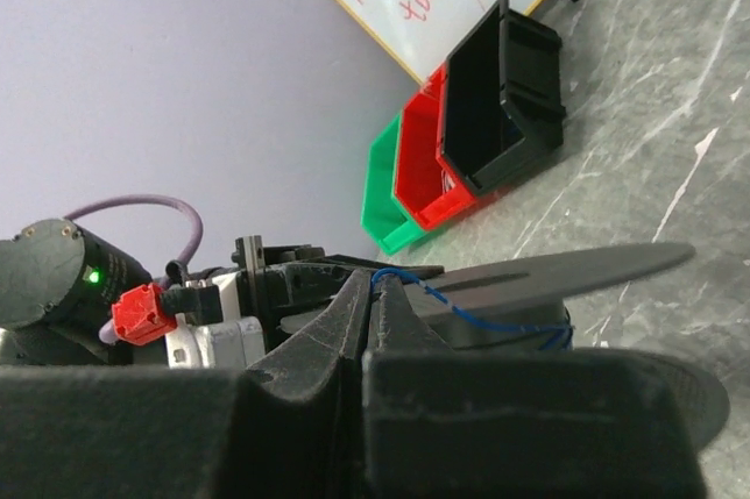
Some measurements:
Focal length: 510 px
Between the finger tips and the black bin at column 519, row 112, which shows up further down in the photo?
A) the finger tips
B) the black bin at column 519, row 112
A) the finger tips
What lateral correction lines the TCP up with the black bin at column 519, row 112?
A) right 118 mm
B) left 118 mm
A) right 118 mm
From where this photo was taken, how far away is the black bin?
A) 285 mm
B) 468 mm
B) 468 mm
